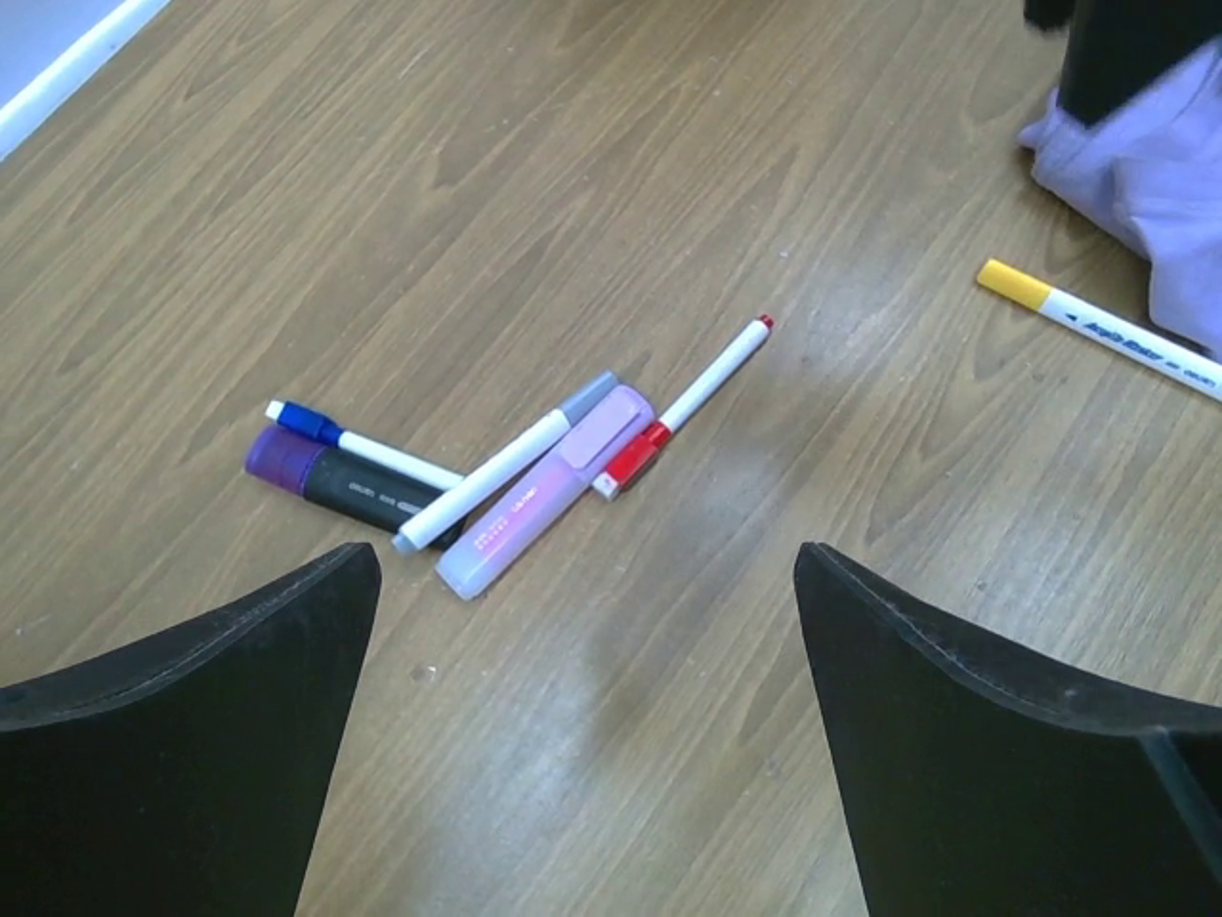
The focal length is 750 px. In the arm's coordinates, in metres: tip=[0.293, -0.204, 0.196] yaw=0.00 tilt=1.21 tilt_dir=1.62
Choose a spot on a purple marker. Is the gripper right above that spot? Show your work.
Purple marker: pixel (493, 543)
Where the gripper would land: (652, 650)
Error right in the image ≈ -0.067 m
Error up in the image ≈ 0.044 m
Image right, in the arm's axes = (cos(yaw), sin(yaw)) = (cos(0.00), sin(0.00)) = (1.000, 0.000)
Image up, in the arm's axes = (-sin(yaw), cos(yaw)) = (0.000, 1.000)
Move = error right * image right + error up * image up = -0.067 * (1.000, 0.000) + 0.044 * (0.000, 1.000) = (-0.067, 0.044) m
Goal = tip + move = (0.293, -0.204) + (-0.067, 0.044) = (0.226, -0.160) m
Length of the move = sqrt((-0.067)^2 + 0.044^2) = 0.080 m
Lined up (within 0.02 m)? 0.080 >= 0.02, so no
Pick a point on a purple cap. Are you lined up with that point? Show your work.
Purple cap: pixel (281, 457)
Where the gripper would land: (652, 650)
Error right in the image ≈ -0.169 m
Error up in the image ≈ 0.086 m
Image right, in the arm's axes = (cos(yaw), sin(yaw)) = (cos(0.00), sin(0.00)) = (1.000, 0.000)
Image up, in the arm's axes = (-sin(yaw), cos(yaw)) = (0.000, 1.000)
Move = error right * image right + error up * image up = -0.169 * (1.000, 0.000) + 0.086 * (0.000, 1.000) = (-0.169, 0.086) m
Goal = tip + move = (0.293, -0.204) + (-0.169, 0.086) = (0.124, -0.118) m
Length of the move = sqrt((-0.169)^2 + 0.086^2) = 0.190 m
Lined up (within 0.02 m)? 0.190 >= 0.02, so no
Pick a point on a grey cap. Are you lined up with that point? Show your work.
Grey cap: pixel (592, 392)
Where the gripper would land: (652, 650)
Error right in the image ≈ -0.024 m
Error up in the image ≈ 0.113 m
Image right, in the arm's axes = (cos(yaw), sin(yaw)) = (cos(0.00), sin(0.00)) = (1.000, 0.000)
Image up, in the arm's axes = (-sin(yaw), cos(yaw)) = (0.000, 1.000)
Move = error right * image right + error up * image up = -0.024 * (1.000, 0.000) + 0.113 * (0.000, 1.000) = (-0.024, 0.113) m
Goal = tip + move = (0.293, -0.204) + (-0.024, 0.113) = (0.269, -0.091) m
Length of the move = sqrt((-0.024)^2 + 0.113^2) = 0.116 m
Lined up (within 0.02 m)? 0.116 >= 0.02, so no
